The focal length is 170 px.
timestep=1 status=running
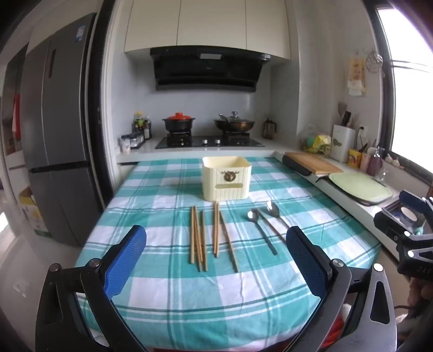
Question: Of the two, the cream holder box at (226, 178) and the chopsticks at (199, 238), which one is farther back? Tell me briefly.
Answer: Probably the cream holder box.

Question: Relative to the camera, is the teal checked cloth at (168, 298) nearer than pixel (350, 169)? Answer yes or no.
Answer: yes

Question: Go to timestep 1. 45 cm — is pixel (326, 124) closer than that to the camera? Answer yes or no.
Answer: no

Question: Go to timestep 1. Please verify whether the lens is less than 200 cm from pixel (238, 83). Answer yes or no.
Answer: yes

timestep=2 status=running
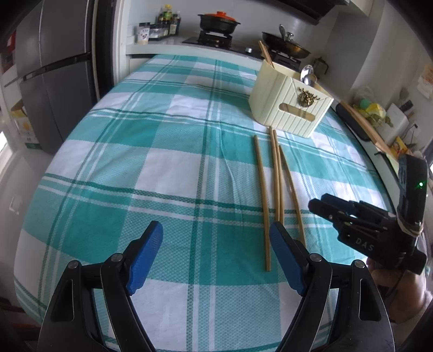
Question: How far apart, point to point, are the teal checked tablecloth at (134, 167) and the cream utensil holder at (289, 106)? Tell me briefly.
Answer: Roughly 30.6 cm in a straight line.

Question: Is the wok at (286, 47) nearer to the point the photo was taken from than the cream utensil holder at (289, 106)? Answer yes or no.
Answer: no

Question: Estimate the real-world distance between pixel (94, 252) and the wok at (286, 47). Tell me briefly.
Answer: Looks like 108.6 cm.

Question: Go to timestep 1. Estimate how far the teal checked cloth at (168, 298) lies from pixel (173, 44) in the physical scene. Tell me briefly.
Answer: Close to 130.4 cm.

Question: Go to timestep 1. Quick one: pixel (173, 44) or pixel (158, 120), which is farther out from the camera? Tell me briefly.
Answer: pixel (158, 120)

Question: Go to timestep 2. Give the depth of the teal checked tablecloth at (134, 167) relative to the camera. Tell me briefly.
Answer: Around 20.7 cm.

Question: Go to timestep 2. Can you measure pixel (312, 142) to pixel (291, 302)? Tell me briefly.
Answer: About 35.3 cm.

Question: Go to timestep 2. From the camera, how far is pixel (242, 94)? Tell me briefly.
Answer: Approximately 42.1 cm.

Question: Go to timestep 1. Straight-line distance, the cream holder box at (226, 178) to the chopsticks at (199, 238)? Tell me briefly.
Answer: It's about 22.3 cm.

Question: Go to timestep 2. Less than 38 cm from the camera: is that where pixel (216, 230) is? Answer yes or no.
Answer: yes

